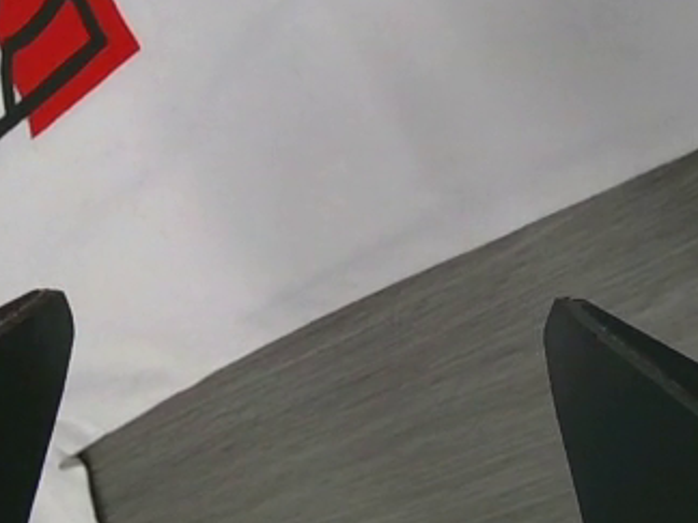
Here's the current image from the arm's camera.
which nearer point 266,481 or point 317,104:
Point 317,104
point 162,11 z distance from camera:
282 millimeters
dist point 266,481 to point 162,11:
184 millimeters
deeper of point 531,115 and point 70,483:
Point 70,483
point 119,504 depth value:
385 millimeters
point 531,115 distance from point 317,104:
69 millimeters
